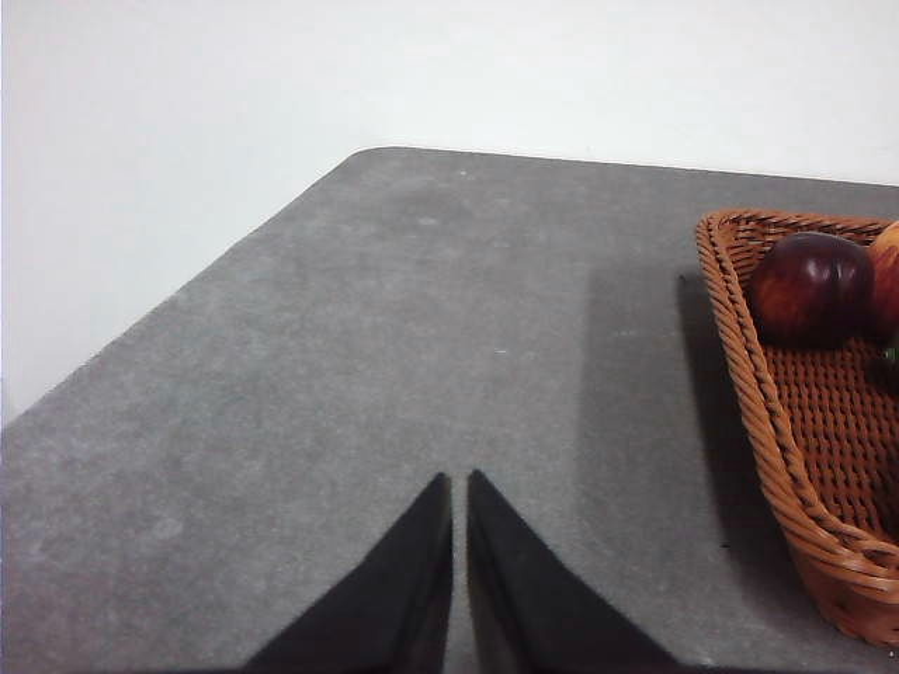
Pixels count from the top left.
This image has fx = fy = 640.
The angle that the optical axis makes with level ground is 32°.
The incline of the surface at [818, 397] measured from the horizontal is 1°.
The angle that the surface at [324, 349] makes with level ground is 0°.
